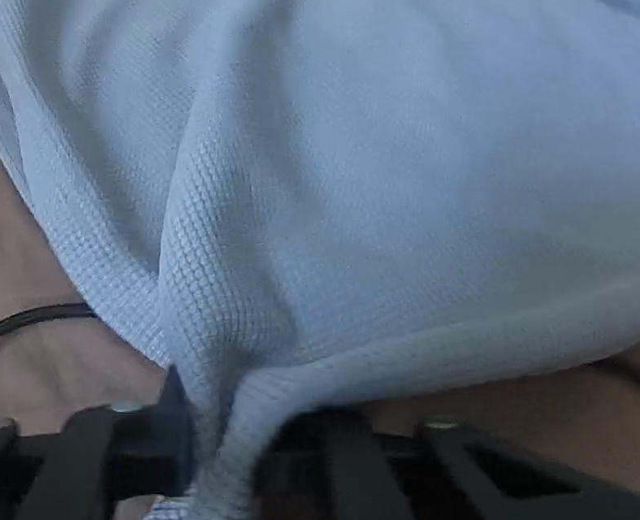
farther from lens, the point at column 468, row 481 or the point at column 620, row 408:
the point at column 620, row 408
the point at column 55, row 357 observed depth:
19 centimetres
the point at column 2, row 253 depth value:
21 centimetres
